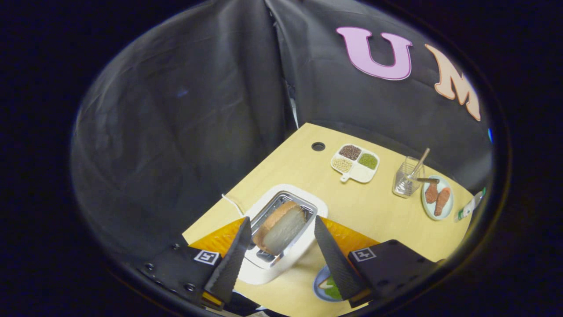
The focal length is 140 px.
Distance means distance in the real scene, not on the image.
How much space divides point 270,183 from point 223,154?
0.232m

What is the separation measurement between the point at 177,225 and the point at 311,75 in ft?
3.203

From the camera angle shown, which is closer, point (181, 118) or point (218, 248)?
point (218, 248)

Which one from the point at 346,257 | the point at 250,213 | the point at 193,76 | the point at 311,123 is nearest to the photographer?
the point at 346,257

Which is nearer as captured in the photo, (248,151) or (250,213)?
(250,213)

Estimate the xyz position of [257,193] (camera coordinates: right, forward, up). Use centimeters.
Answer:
(-8.7, 43.3, -10.3)

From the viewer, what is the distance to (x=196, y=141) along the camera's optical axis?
0.421 metres

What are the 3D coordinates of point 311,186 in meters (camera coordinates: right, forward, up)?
(0.079, 0.424, -0.077)

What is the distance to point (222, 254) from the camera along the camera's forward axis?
0.235 ft

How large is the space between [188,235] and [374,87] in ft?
3.025

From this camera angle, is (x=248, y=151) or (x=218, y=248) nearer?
(x=218, y=248)

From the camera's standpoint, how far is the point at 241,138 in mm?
544

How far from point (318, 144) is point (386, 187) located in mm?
320

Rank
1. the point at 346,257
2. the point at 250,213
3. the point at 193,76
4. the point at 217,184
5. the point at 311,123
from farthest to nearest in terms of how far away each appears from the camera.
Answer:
the point at 311,123 > the point at 217,184 > the point at 193,76 > the point at 250,213 > the point at 346,257

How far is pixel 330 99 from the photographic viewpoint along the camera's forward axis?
0.586 metres

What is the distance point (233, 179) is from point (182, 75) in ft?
1.699

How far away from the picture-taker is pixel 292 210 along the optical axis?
17.0 centimetres

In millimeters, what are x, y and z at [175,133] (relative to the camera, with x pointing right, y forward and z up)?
(-350, 353, 112)

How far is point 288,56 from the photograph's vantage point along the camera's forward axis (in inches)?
18.97

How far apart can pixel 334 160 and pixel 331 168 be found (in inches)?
1.16

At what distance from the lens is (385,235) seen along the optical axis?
27.0 centimetres

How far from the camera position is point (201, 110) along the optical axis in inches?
15.25

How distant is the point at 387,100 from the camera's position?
0.421m
